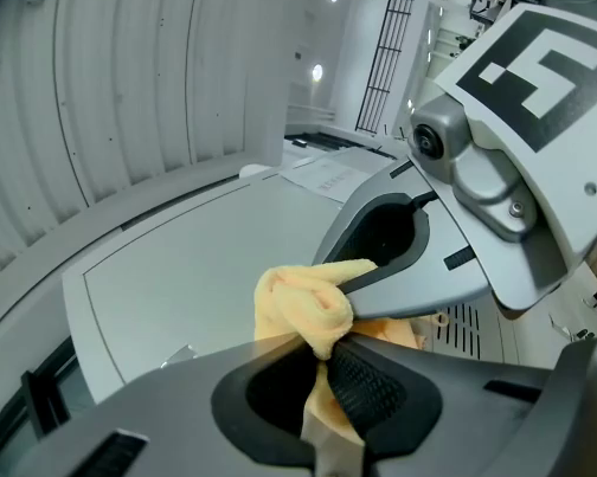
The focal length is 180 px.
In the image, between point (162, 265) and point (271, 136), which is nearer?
point (162, 265)

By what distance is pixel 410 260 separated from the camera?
75mm

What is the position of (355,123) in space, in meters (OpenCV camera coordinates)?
(1.948, -4.128, 5.566)

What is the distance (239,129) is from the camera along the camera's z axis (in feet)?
4.49

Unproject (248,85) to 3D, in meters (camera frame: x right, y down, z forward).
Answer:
(-0.424, -1.198, 1.164)

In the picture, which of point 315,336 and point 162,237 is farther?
point 162,237

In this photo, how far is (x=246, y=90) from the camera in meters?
1.19

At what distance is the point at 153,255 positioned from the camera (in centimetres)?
17.0

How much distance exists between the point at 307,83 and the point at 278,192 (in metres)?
5.96

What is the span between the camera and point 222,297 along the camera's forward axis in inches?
5.79

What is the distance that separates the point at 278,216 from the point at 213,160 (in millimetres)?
1356

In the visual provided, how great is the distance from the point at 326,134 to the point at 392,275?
6370mm

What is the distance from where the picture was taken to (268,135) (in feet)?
4.40

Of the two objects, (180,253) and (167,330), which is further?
(180,253)

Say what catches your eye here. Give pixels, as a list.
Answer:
- cloth (302, 300)

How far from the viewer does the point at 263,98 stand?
3.845 ft

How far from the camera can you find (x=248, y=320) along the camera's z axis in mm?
135

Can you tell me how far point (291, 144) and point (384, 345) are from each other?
267.3 centimetres
